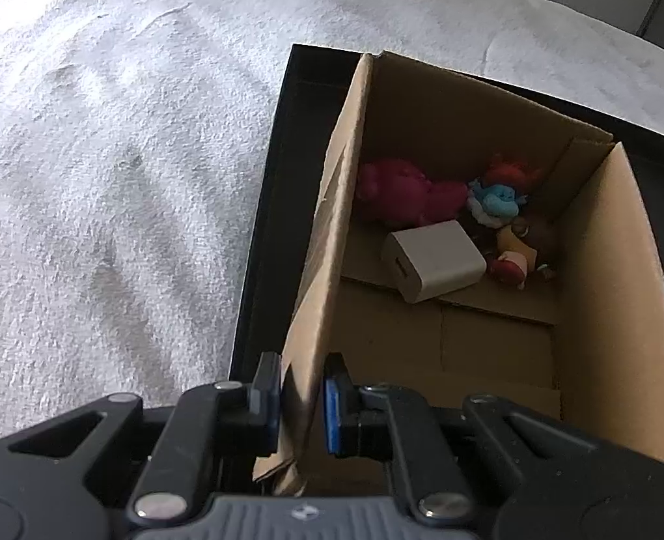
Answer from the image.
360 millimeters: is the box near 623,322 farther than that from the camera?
no
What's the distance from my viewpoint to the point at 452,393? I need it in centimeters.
23.1 centimeters
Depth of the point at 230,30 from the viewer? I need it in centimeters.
42.9 centimeters
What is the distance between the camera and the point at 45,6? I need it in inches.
16.9 inches
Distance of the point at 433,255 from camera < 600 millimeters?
yes
